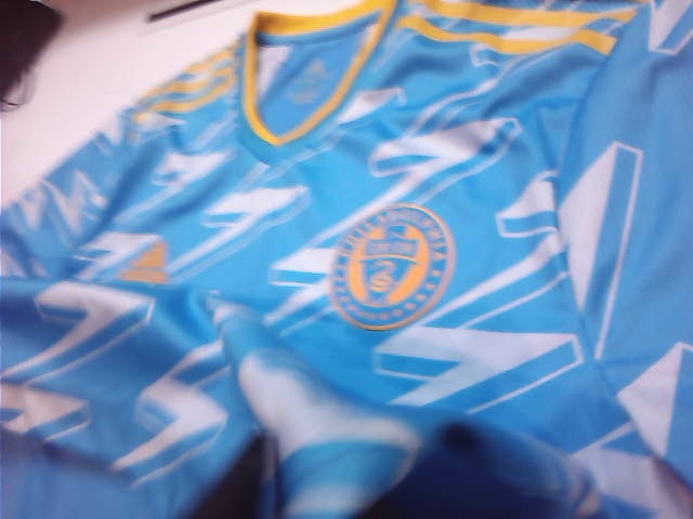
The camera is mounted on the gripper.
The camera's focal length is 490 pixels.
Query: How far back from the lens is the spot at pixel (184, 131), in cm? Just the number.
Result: 43.4
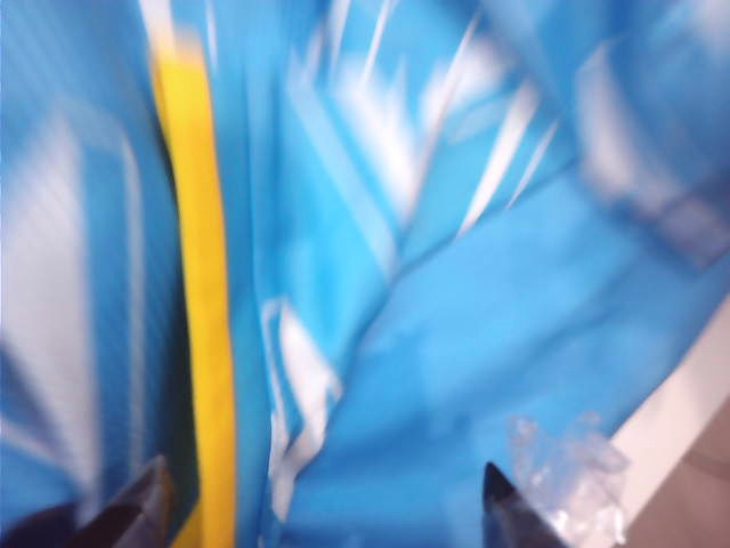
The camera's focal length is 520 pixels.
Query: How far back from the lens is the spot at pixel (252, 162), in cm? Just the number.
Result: 15.3
